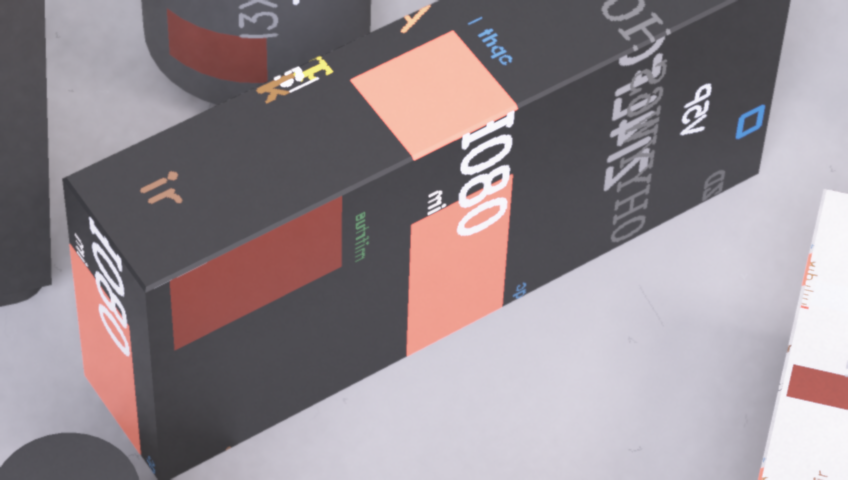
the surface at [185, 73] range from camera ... 80.2 centimetres
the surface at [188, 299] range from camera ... 68.7 centimetres
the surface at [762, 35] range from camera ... 75.2 centimetres
